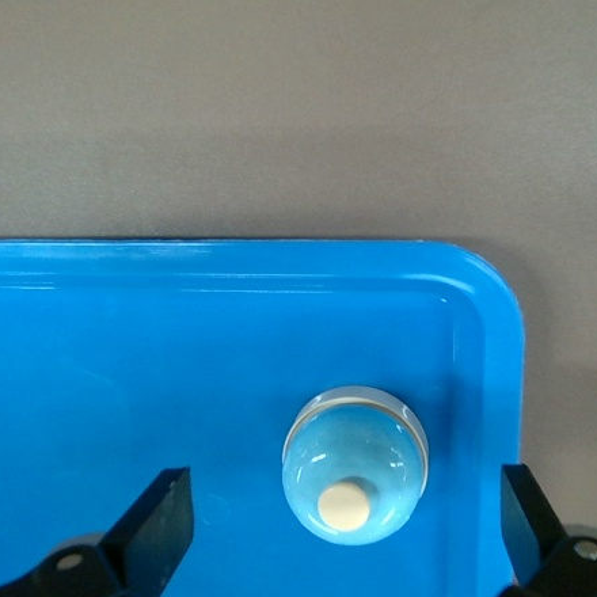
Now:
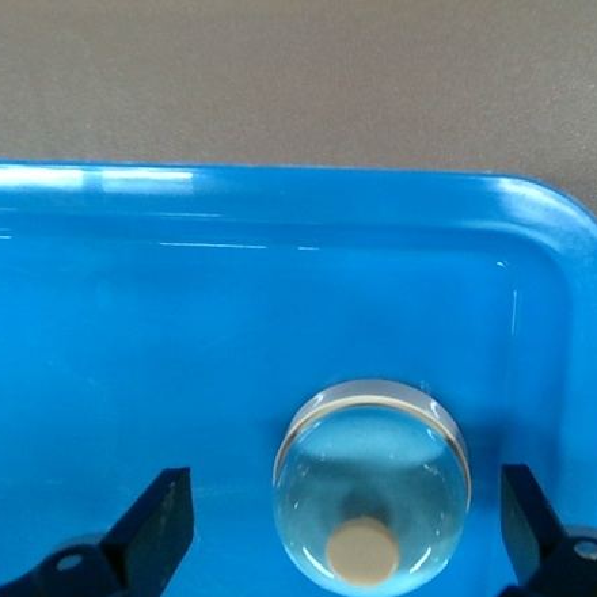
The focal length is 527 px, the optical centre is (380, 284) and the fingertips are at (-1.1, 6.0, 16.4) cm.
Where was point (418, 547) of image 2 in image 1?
[386, 504]
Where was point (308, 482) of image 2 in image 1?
[306, 461]
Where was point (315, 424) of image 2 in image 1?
[312, 418]
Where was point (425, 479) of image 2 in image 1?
[390, 456]
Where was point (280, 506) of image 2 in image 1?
[286, 479]
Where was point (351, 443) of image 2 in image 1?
[336, 432]
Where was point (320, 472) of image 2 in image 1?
[314, 454]
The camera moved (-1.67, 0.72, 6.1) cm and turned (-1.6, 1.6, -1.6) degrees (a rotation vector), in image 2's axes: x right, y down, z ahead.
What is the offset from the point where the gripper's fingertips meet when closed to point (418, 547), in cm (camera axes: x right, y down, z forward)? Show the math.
Same point in image 1: (386, 504)
Lens distortion: small
Corrected for the turn = (386, 504) rotated by (1.6, -1.6, 1.6) degrees = (365, 487)
Shift in y = 487 − 547 = -60 px
Pixels from centre = 487 − 284 = 203 px
Depth = (focal length × move down − pixels from centre × move ahead) / shift = (527 × 0.72 − 203 × 6.1) / (-60) = (379.44 − 1238.3) / (-60) = -858.86 / (-60) = 14.3 cm
Right of the camera = (x − centre x) × depth / focal length = (418 − 380) × 14.3 / 527 = 1.0 cm
Down from the camera = (y − centre y) × depth / focal length = (547 − 284) × 14.3 / 527 = 7.1 cm
Offset = (right, down, depth) − fingertips = (1.0, 7.1, 14.3) − (-1.1, 6.0, 16.4) = (2.1, 1.1, -2.1) cm
Between the fingers? maybe
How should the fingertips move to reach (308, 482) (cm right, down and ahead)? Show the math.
Same point in image 1: (306, 461)
Lens distortion: small
Corrected for the turn = (306, 461) rotated by (1.6, -1.6, 1.6) degrees = (287, 443)
Shift in y = 443 − 482 = -39 px
Pixels from centre = 443 − 284 = 159 px
Depth = (focal length × move down − pixels from centre × move ahead) / shift = (527 × 0.72 − 159 × 6.1) / (-39) = (379.44 − 969.9) / (-39) = -590.46 / (-39) = 15.1 cm
Right of the camera = (x − centre x) × depth / focal length = (308 − 380) × 15.1 / 527 = -2.1 cm
Down from the camera = (y − centre y) × depth / focal length = (482 − 284) × 15.1 / 527 = 5.7 cm
Offset = (right, down, depth) − fingertips = (-2.1, 5.7, 15.1) − (-1.1, 6.0, 16.4) = (-1.0, -0.3, -1.3) cm
Between the fingers? yes
